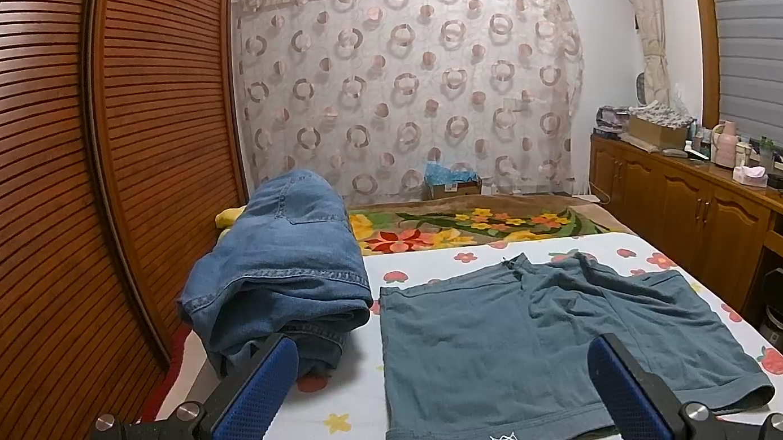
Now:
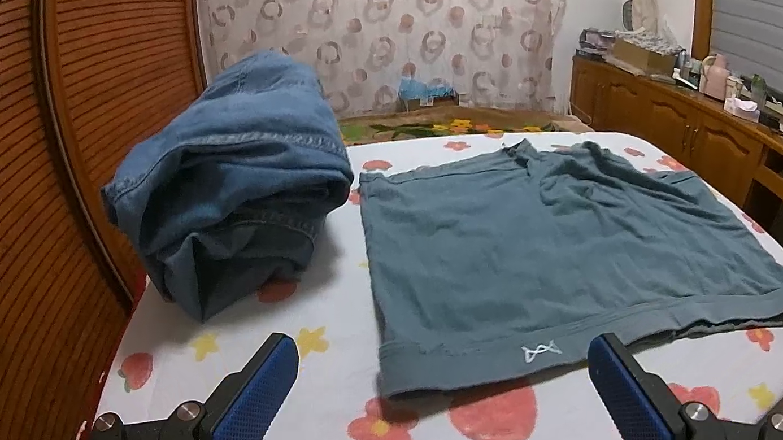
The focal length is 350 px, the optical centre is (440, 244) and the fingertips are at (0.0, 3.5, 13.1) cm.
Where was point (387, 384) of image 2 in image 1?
out of view
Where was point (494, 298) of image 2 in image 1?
[475, 399]
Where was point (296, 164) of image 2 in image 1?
[329, 295]
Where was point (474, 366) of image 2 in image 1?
out of view
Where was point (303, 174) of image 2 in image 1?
[335, 304]
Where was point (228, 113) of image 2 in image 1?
[275, 247]
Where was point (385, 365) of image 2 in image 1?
out of view
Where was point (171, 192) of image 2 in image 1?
[231, 306]
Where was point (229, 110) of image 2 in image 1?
[276, 244]
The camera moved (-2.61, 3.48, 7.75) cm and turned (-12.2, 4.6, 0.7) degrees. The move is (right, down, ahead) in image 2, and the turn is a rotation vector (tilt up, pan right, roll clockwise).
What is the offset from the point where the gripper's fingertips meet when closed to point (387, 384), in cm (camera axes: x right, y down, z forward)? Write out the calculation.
In image 1: out of view, so can't triangulate
Depth by eye ≈ 16.0 cm
Right of the camera ≈ -2.5 cm
Down from the camera ≈ 6.8 cm
From the fingertips = (right, down, depth) - fingertips = (-2.5, 6.8, 16.0) - (0.0, 3.5, 13.1) = (-2.5, 3.3, 2.9) cm
Between the fingers? no
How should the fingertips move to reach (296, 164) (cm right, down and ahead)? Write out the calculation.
In image 1: (329, 295)
Lens distortion: too large to triangulate
Depth by eye ≈ 20.5 cm
Right of the camera ≈ -9.2 cm
Down from the camera ≈ -5.1 cm
From the fingertips = (right, down, depth) - fingertips = (-9.2, -5.1, 20.5) - (0.0, 3.5, 13.1) = (-9.2, -8.6, 7.4) cm
Between the fingers? no
